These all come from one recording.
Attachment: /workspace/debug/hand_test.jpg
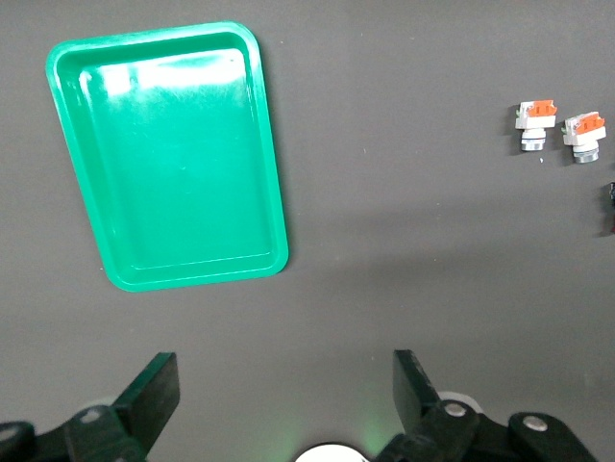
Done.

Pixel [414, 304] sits 58 cm from the camera.
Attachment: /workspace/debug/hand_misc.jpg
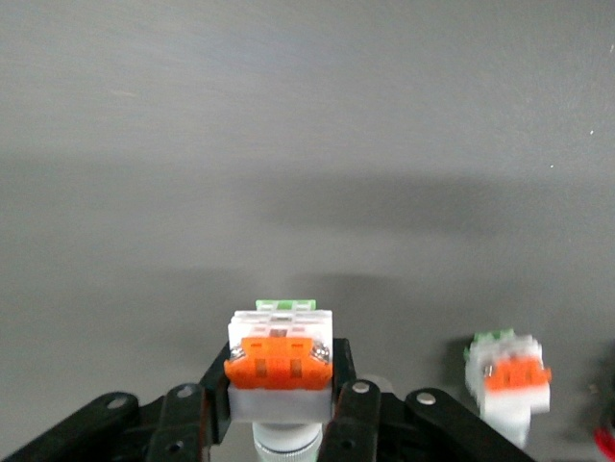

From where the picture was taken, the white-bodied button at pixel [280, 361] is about 12 cm away.
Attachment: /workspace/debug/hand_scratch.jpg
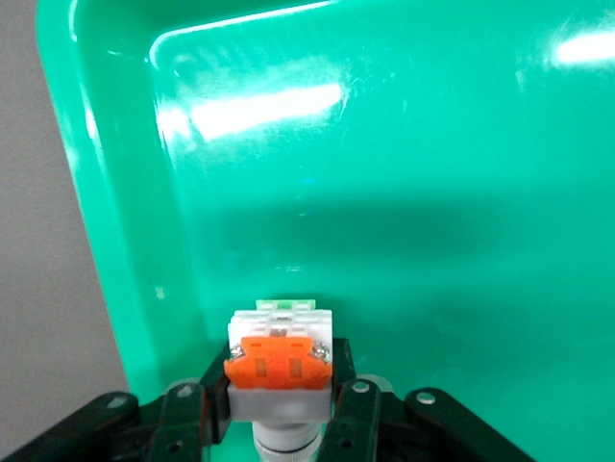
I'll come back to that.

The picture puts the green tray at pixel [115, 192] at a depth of 13 cm.
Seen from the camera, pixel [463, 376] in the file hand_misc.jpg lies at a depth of 23 cm.
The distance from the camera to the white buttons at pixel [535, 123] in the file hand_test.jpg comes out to 48 cm.
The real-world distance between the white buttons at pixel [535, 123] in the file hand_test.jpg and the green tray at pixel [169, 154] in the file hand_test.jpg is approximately 49 cm.
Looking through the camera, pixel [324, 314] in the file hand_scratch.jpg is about 14 cm away.
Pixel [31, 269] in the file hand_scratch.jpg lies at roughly 17 cm from the camera.
